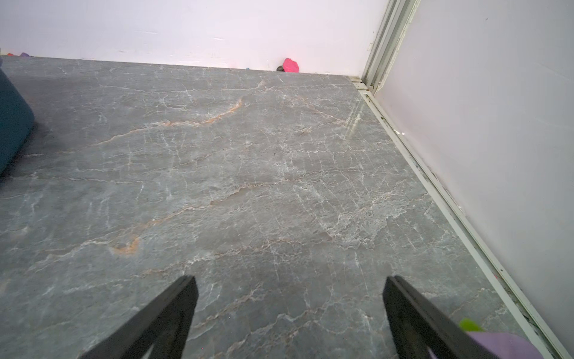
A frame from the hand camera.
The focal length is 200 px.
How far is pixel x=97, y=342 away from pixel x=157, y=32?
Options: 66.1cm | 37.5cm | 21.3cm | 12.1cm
37.5cm
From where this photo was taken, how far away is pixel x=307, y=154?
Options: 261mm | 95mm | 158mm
261mm
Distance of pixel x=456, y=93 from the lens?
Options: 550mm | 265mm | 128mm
265mm
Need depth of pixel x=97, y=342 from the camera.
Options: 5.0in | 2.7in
5.0in
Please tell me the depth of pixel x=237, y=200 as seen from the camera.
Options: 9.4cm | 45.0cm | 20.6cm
20.6cm
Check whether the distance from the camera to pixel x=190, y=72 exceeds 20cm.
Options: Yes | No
Yes
